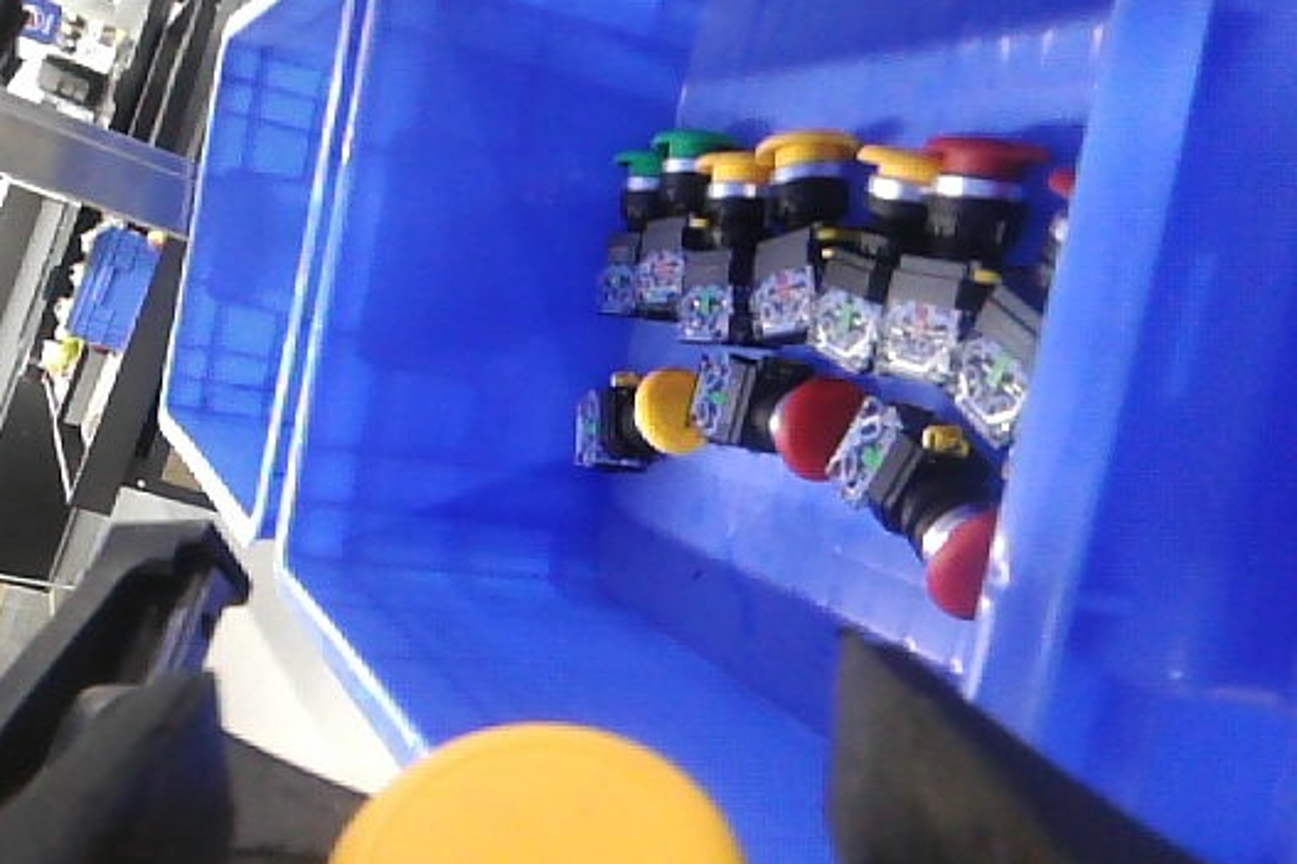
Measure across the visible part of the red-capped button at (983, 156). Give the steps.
Real size ≈ 3.3 cm
Edges: (925, 149), (1035, 164)
Size in the image = √((1035 − 925)² + (164 − 149)²) = 111 px
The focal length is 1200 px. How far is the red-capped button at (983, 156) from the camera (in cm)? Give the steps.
Depth = focal length × real size / size in the image = 1200 × 3.3 / 111 = 35.7 cm
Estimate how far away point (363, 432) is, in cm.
55.5
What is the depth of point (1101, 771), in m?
0.18
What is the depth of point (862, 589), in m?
0.42
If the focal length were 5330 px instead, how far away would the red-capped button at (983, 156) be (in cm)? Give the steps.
Depth = focal length × real size / size in the image = 5330 × 3.3 / 111 = 158.5 cm
